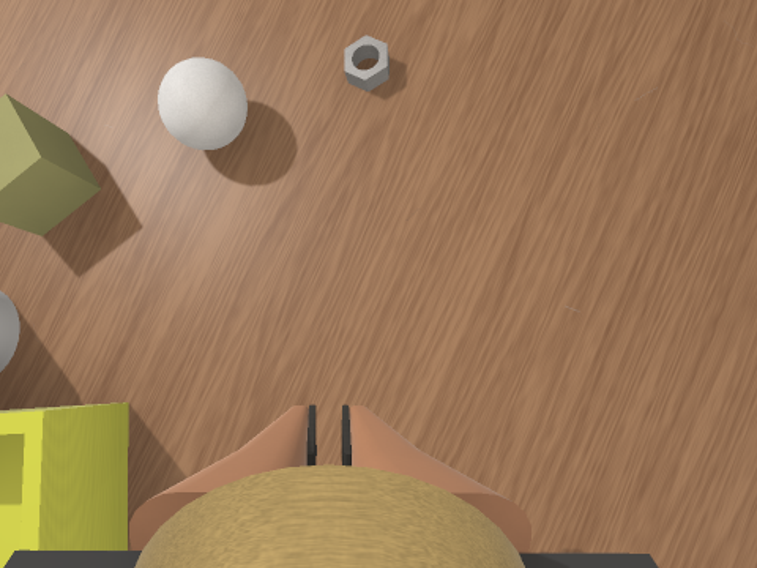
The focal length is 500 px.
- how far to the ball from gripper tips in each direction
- 2.1 inches to the left / 3.1 inches up / 4.4 inches forward
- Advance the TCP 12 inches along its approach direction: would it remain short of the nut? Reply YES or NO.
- NO
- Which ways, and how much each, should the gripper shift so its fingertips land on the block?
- 5.4 inches to the left / 2.0 inches up / 4.4 inches forward
